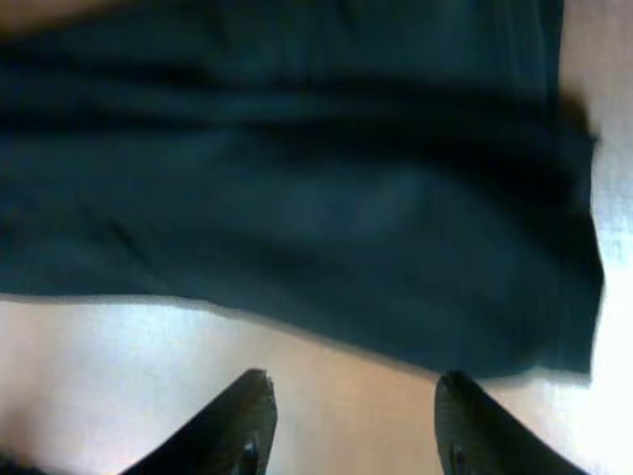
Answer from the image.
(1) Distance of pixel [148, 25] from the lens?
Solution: 15.9 cm
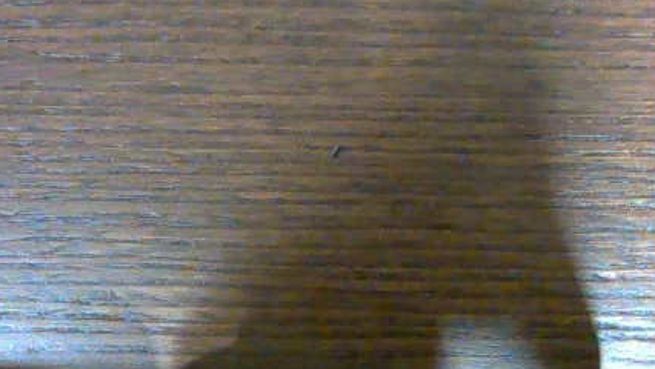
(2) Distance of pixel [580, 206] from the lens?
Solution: 8.8 cm
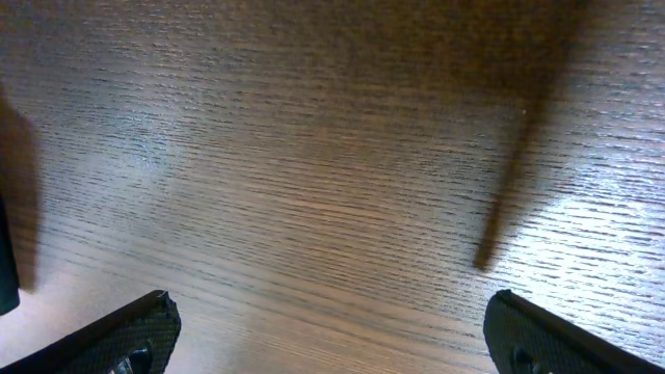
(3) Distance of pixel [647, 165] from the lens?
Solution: 7.3 cm
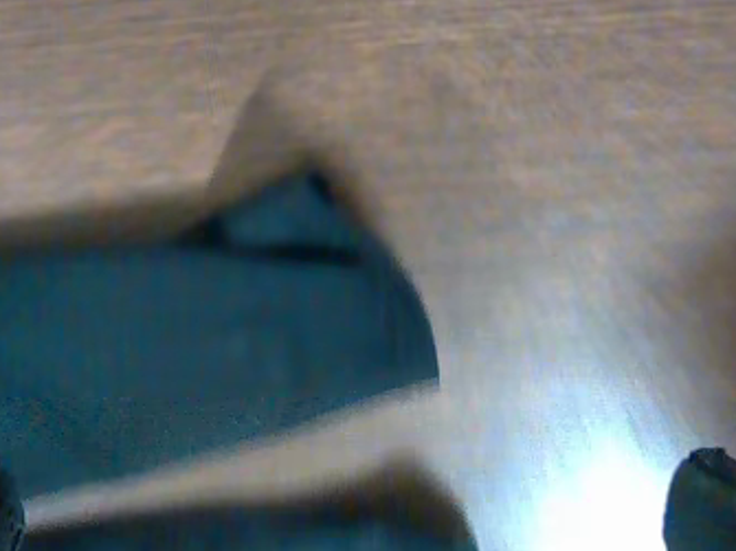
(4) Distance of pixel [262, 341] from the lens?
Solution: 19.5 cm
